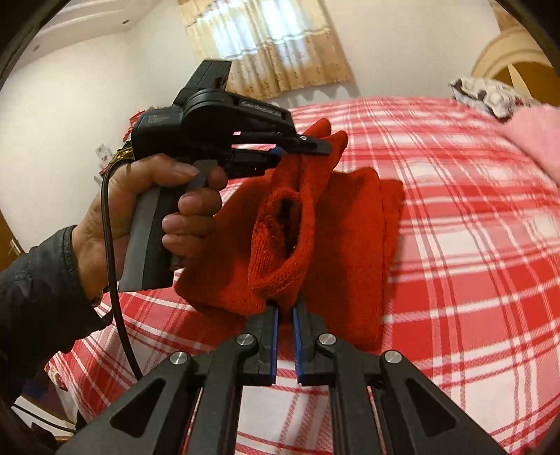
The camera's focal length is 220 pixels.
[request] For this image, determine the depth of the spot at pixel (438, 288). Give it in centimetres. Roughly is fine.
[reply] 14cm
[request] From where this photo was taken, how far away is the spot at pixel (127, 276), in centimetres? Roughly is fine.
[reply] 12cm
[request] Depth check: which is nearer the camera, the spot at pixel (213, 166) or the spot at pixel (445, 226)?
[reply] the spot at pixel (213, 166)
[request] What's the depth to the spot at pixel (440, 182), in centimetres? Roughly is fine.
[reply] 24cm
